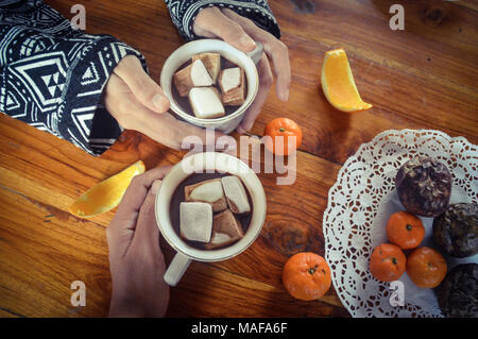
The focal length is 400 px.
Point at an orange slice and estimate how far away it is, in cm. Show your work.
Location: (105, 192)
Endpoints: (74, 215), (143, 165)
Apparent size = √((143 - 74)² + (215 - 165)²) = 85 px
Physical size ≈ 7.6 cm
Depth = focal length · physical size / apparent size = 400 · 7.6 / 85 = 35.8 cm
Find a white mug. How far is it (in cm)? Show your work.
Location: (166, 202)
Endpoints: (167, 283), (236, 157)
Apparent size = √((236 - 167)² + (283 - 157)²) = 144 px
Physical size ≈ 10.8 cm
Depth = focal length · physical size / apparent size = 400 · 10.8 / 144 = 30.0 cm
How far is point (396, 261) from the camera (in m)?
0.329
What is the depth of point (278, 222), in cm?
36.3
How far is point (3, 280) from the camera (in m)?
0.340
